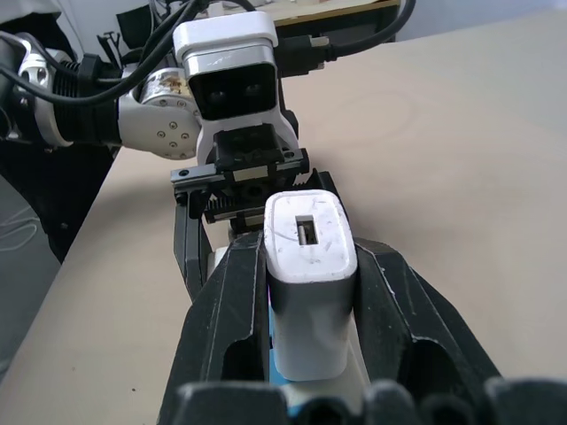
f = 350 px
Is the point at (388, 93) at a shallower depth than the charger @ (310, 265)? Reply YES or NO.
NO.
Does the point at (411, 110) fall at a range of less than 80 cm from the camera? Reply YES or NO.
YES.
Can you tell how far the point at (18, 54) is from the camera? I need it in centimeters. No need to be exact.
23 cm from the camera.
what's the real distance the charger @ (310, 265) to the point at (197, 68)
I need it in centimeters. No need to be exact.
11 cm or so.
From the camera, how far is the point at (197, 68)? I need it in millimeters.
I'd say 150 mm.
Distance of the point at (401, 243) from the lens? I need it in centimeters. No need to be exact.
22 cm from the camera.
